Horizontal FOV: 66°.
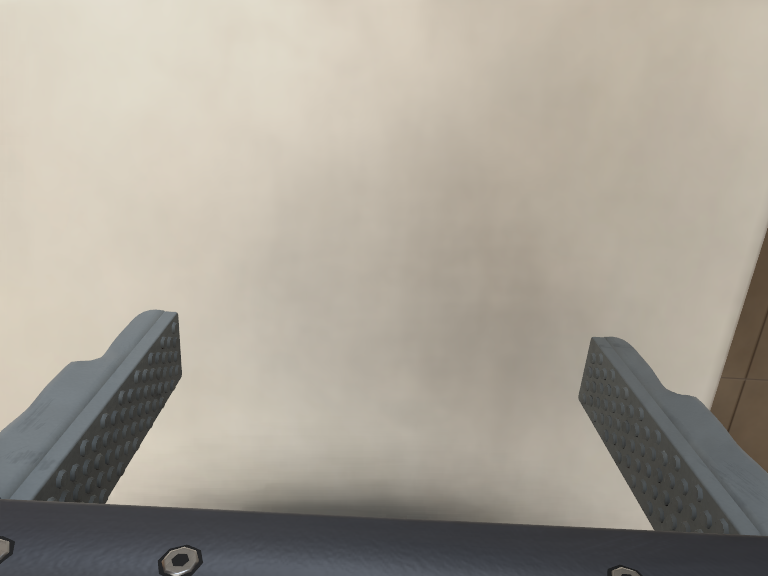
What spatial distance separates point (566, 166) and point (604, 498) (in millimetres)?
147

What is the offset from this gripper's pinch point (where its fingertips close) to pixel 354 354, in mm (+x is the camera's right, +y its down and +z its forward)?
(-12, 7, 67)

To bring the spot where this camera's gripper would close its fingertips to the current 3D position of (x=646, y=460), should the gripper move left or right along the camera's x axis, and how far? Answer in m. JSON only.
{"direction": "right", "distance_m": 0.056}

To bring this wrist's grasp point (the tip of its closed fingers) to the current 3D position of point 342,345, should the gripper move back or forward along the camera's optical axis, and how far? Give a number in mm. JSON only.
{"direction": "forward", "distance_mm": 66}

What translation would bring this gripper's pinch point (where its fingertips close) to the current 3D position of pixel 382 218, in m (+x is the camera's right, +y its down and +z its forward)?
(-0.001, -0.043, 0.047)

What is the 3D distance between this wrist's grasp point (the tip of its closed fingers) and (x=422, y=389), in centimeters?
7.8

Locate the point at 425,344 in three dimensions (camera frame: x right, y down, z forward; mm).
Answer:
(16, 22, 229)

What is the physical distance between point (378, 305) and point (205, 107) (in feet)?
0.299

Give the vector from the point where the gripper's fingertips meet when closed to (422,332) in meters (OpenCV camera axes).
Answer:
(0.015, -0.002, 0.064)

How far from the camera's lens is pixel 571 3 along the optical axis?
0.186 m

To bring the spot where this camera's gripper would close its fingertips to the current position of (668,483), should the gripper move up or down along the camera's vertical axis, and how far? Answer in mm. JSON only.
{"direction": "down", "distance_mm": 19}

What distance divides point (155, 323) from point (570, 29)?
0.503 ft

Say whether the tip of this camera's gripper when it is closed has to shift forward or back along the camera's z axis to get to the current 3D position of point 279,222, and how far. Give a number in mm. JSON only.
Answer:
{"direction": "forward", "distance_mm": 48}

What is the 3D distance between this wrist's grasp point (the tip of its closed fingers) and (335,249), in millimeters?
63

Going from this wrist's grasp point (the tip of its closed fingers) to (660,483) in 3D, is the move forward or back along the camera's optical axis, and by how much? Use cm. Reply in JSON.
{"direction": "back", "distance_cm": 4.3}

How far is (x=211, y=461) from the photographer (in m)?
0.247

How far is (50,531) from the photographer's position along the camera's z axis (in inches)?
2.69

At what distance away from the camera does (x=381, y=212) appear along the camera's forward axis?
20.9 centimetres

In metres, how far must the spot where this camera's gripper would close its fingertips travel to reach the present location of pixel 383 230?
0.063

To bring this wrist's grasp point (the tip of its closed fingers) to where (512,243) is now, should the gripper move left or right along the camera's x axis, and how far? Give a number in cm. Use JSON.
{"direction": "right", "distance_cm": 4.6}
